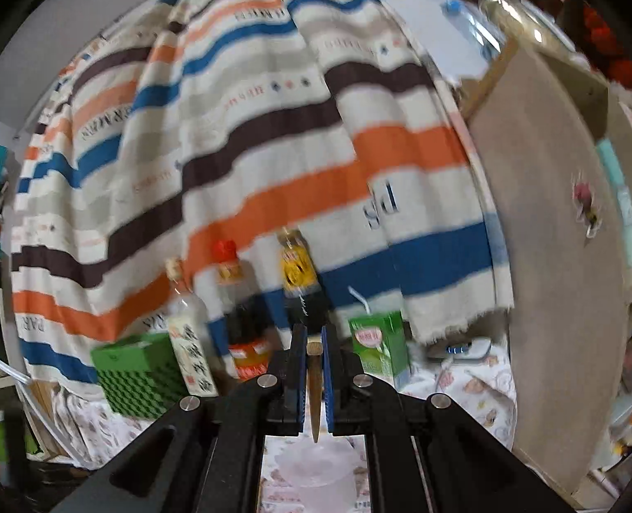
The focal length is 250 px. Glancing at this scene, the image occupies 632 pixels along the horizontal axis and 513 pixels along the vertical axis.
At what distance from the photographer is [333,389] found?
0.074m

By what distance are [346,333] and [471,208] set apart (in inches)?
10.14

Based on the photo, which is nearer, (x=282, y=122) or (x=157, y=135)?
(x=282, y=122)

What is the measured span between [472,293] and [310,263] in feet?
0.714

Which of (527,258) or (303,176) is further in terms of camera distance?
(303,176)

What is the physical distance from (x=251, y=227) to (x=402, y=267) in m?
0.226

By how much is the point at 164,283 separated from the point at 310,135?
0.386 m

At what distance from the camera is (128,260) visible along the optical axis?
1.236ft

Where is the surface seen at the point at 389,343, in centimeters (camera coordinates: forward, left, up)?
(29.2, -9.2, -10.9)

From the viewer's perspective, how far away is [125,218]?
36.5cm

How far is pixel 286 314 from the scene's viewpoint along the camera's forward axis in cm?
34.1

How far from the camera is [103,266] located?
40.5cm

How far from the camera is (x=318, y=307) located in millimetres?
327

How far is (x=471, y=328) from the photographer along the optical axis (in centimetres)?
35.1

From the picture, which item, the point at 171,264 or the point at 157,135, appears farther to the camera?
the point at 157,135

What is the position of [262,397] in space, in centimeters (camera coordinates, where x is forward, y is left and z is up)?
(6.9, 1.7, -4.4)

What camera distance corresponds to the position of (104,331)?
1.252 feet
